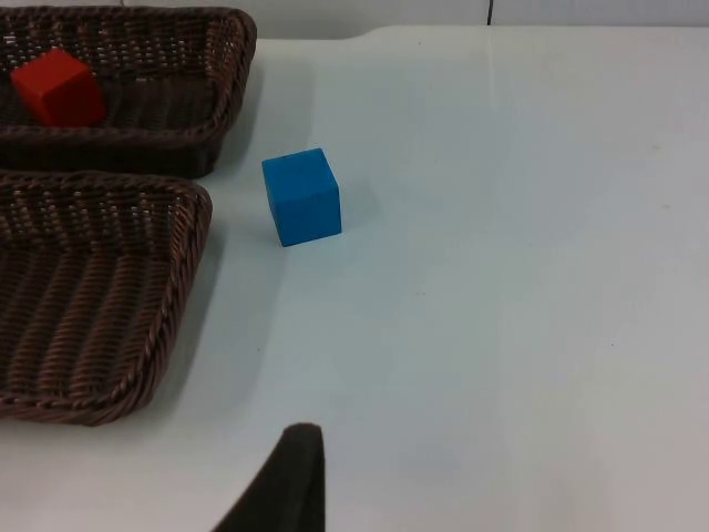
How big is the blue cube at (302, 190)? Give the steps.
True span: about 6.6 cm
Edges: (293, 154), (314, 238)
Span in pixels = sqrt((314 - 293)^2 + (238 - 154)^2) = 87 px
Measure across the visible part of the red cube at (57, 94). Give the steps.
True span: about 6.0 cm
Edges: (30, 108), (93, 76)
Span in pixels = sqrt((93 - 30)^2 + (108 - 76)^2) = 71 px
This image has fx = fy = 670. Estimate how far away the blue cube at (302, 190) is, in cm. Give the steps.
Depth = focal length * true span / span in pixels = 670 * 6.6 / 87 = 50.8 cm
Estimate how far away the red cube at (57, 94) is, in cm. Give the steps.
Depth = focal length * true span / span in pixels = 670 * 6.0 / 71 = 56.6 cm
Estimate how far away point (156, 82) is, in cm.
64.3
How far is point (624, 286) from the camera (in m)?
0.487
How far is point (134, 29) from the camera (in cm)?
62.9
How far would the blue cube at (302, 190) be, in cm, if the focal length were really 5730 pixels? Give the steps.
Depth = focal length * true span / span in pixels = 5730 * 6.6 / 87 = 434.7 cm
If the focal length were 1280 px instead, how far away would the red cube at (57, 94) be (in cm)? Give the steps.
Depth = focal length * true span / span in pixels = 1280 * 6.0 / 71 = 108.2 cm
